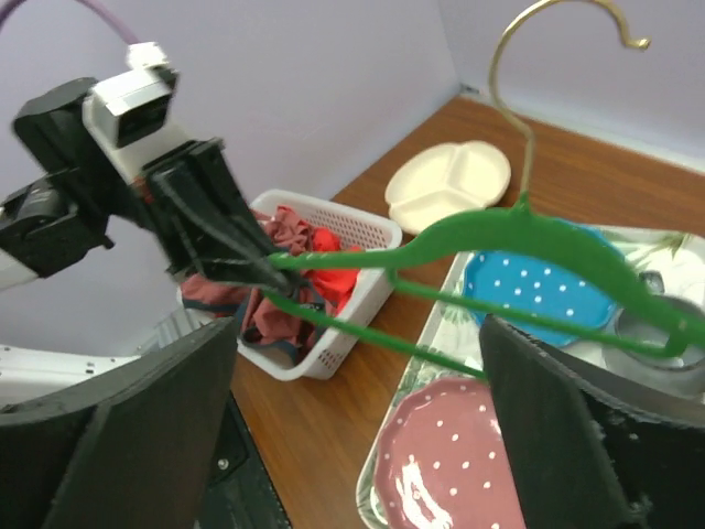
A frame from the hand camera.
> Estimate how far from the lens the spot at pixel (x=293, y=108) is. Write numbers in words.
Seventy-nine centimetres.
> Report the depth value at the spot at pixel (x=375, y=403). Write numbers in words.
Fifty-seven centimetres.
> Tell me the distance from the viewpoint to the spot at pixel (x=6, y=177). Write numbers in words.
Sixty-one centimetres.
> how about the spot at pixel (x=101, y=103), is it farther than 17 centimetres from the camera
Yes.
> what is distance of the spot at pixel (x=393, y=157) to the camera
Write numbers in words.
Eighty-eight centimetres.
> From this vantage point, how far off is the spot at pixel (x=552, y=108)? Write numbers in words.
Seventy-seven centimetres.
